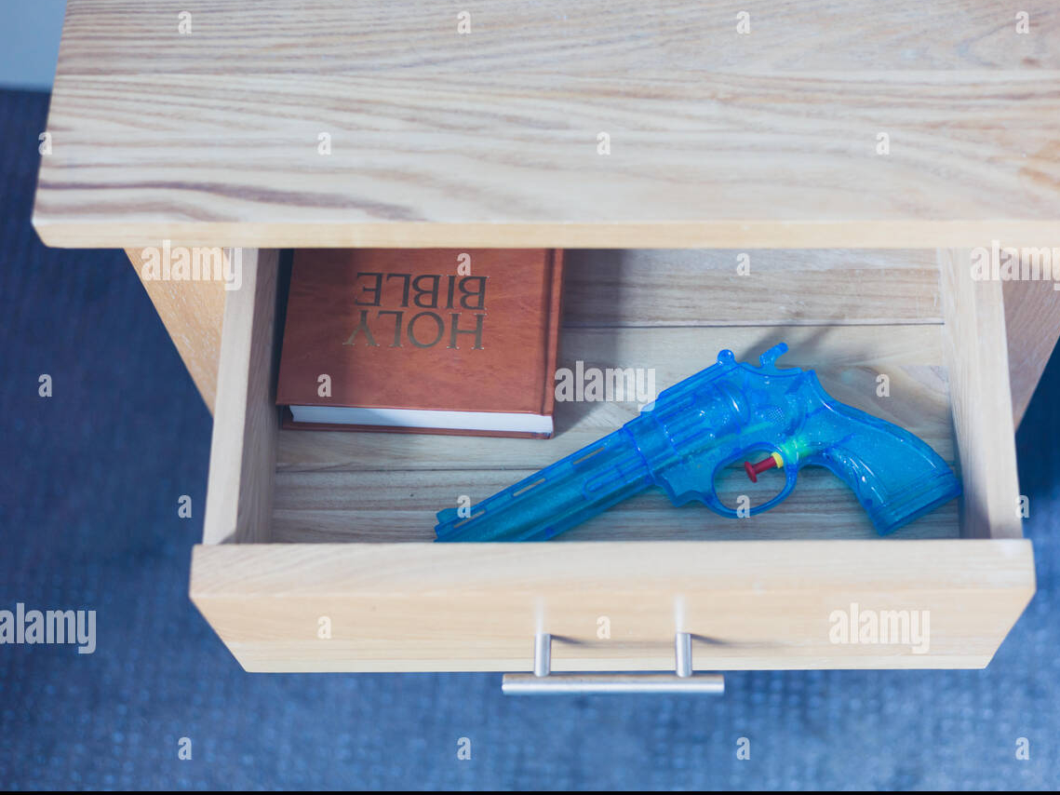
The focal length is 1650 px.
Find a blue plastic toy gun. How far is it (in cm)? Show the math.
Location: (720, 442)
Edge pixels: (436, 515), (923, 442)
Apparent size = √((923 - 436)² + (515 - 442)²) = 492 px
True size ≈ 23.7 cm
Depth = focal length × true size / apparent size = 1650 × 23.7 / 492 = 79.5 cm
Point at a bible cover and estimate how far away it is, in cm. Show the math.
Location: (422, 341)
Edge pixels: (282, 343), (557, 336)
Apparent size = √((557 - 282)² + (343 - 336)²) = 275 px
True size ≈ 13.6 cm
Depth = focal length × true size / apparent size = 1650 × 13.6 / 275 = 81.6 cm
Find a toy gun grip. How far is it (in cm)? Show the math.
Location: (878, 463)
Edge pixels: (811, 414), (936, 505)
Apparent size = √((936 - 811)² + (505 - 414)²) = 155 px
True size ≈ 7.4 cm
Depth = focal length × true size / apparent size = 1650 × 7.4 / 155 = 78.8 cm
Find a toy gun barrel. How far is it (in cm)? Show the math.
Location: (553, 496)
Edge pixels: (436, 540), (642, 460)
Apparent size = √((642 - 436)² + (540 - 460)²) = 221 px
True size ≈ 10.6 cm
Depth = focal length × true size / apparent size = 1650 × 10.6 / 221 = 79.1 cm
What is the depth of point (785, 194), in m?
0.680
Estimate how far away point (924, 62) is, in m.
0.699
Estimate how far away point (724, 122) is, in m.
0.690
